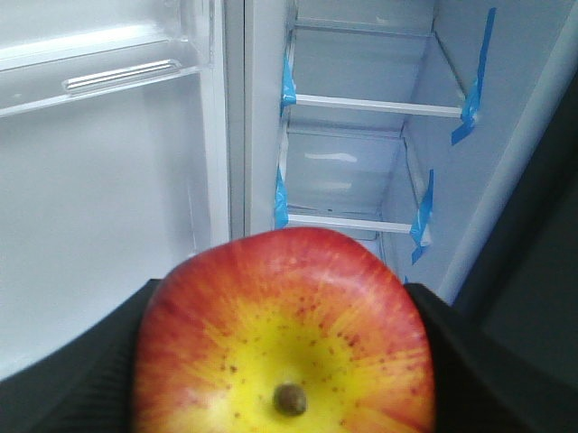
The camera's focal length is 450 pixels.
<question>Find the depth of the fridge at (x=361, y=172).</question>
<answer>It's about 1.19 m away.</answer>
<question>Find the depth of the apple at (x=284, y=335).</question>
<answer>It's about 0.09 m away.</answer>
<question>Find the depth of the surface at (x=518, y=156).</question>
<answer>It's about 0.58 m away.</answer>
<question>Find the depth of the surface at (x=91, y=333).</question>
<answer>It's about 0.09 m away.</answer>
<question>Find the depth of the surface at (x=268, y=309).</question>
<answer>It's about 0.09 m away.</answer>
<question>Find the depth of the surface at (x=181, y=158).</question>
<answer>It's about 0.47 m away.</answer>
